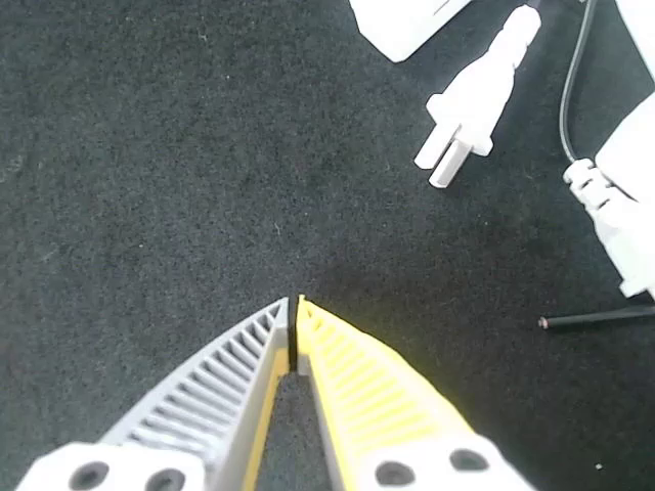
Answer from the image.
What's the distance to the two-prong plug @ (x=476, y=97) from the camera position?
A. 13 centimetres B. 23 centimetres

A

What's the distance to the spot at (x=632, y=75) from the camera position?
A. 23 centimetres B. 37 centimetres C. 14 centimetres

C

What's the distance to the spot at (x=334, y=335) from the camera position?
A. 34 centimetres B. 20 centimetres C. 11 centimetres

C

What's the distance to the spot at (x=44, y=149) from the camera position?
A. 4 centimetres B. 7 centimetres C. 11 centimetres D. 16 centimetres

D

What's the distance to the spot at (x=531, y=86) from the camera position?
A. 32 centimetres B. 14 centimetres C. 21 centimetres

B

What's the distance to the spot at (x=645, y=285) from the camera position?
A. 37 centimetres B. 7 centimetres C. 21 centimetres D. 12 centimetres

D

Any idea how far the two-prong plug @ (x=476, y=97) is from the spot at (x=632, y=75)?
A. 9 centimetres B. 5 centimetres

B

